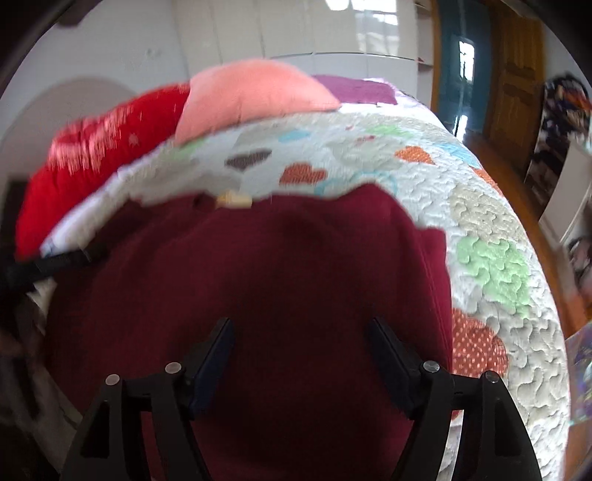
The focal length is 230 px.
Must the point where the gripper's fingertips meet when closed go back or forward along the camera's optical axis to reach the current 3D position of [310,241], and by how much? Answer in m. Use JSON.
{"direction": "forward", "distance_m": 0.034}

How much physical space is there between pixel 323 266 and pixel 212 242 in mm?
91

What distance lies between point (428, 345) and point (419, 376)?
4.2 centimetres

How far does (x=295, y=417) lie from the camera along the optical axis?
95 millimetres

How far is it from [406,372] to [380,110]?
634 millimetres

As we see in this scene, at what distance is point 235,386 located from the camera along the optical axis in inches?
4.18

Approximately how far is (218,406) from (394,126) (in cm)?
50.4

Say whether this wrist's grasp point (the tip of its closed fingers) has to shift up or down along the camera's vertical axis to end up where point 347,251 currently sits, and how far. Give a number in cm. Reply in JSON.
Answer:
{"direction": "up", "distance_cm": 4.4}

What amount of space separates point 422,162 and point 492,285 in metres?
0.205

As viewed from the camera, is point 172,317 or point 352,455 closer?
point 352,455

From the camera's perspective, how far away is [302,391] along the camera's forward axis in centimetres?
10.3

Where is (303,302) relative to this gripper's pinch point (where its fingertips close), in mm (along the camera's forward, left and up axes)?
(6, -3, 13)

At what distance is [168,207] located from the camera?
0.229 meters

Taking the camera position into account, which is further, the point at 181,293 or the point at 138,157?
the point at 138,157

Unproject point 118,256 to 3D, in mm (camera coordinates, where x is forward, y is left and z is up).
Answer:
(179, 180, 6)

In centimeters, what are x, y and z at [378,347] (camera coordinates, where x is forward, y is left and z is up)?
(10.1, -3.9, -4.1)

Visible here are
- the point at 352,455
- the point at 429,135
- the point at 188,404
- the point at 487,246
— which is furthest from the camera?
the point at 429,135

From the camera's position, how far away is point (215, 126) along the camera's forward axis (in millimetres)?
445

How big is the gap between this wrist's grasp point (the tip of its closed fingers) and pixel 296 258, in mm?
47

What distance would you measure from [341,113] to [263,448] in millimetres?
602

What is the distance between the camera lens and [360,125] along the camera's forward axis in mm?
383

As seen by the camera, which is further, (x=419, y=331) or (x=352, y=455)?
(x=419, y=331)

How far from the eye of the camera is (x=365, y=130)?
358 mm

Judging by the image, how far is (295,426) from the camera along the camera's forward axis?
92 mm

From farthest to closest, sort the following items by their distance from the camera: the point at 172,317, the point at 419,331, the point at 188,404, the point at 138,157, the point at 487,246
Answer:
the point at 138,157
the point at 487,246
the point at 172,317
the point at 419,331
the point at 188,404

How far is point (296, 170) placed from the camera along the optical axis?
0.285 m

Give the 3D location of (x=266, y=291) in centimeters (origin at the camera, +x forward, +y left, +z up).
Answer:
(14.2, 1.9, -1.8)
